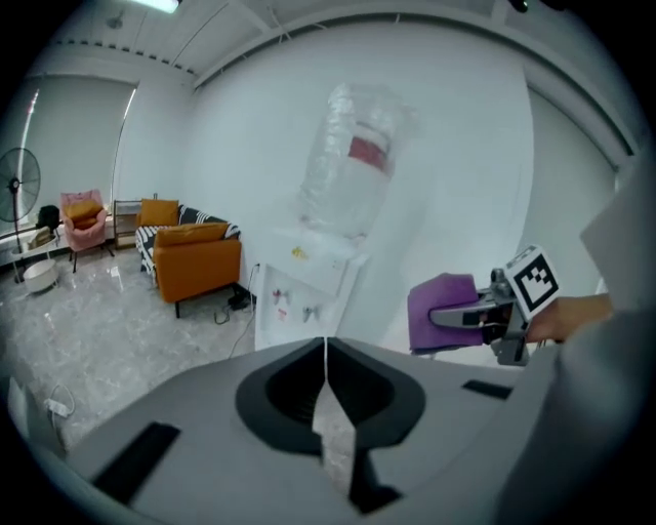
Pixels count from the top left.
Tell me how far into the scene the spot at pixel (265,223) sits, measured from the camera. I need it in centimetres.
110.0 cm

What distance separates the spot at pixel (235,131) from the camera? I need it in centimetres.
108.9 cm

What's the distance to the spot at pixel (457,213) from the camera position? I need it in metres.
0.628 m

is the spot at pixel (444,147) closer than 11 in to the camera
no

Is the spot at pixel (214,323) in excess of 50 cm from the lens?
yes

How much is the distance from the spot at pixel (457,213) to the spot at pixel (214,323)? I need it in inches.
67.0 in

